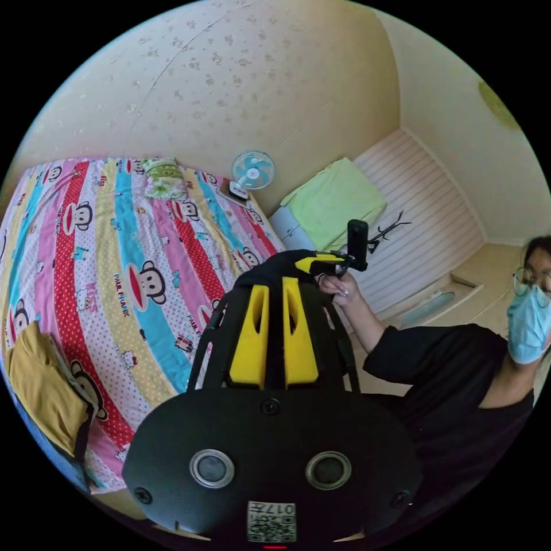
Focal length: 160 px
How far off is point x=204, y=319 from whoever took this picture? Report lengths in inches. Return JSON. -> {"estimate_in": 23.9}
